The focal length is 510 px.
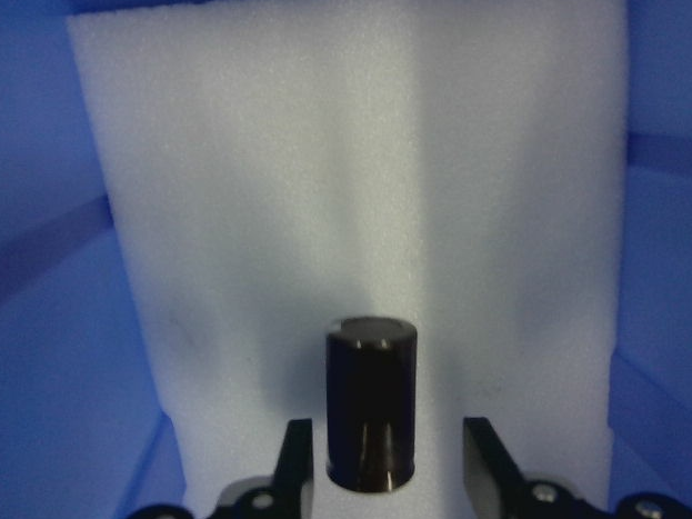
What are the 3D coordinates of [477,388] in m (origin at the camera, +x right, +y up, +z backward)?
(0.055, -0.054, -0.215)

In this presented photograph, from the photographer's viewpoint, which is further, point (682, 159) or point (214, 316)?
point (214, 316)

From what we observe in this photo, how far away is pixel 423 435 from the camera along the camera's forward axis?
0.219m

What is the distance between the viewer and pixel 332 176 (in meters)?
0.185

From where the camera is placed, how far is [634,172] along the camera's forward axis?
0.614 feet

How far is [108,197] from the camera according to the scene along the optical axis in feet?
0.592

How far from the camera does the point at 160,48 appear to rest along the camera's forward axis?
0.168 metres

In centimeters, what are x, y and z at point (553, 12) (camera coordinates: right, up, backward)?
(7.2, 8.5, -17.5)

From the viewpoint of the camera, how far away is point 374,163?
0.185 m

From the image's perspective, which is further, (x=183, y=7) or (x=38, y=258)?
(x=183, y=7)

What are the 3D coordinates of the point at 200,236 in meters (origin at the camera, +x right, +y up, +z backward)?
(-0.053, 0.008, -0.187)

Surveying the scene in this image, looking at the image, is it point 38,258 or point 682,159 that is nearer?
point 38,258

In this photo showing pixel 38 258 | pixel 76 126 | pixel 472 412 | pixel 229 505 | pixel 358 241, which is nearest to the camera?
pixel 229 505

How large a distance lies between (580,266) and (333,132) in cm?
11.0

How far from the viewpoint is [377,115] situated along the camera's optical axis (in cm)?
18.0

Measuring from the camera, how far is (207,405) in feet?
0.676

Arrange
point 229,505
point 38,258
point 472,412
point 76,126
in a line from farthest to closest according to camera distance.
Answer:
point 472,412 > point 76,126 > point 38,258 > point 229,505

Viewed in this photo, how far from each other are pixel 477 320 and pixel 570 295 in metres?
0.039

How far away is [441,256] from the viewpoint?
197 mm

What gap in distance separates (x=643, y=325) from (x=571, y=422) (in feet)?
0.188

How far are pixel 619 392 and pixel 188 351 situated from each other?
0.176 metres

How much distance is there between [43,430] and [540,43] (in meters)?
0.195
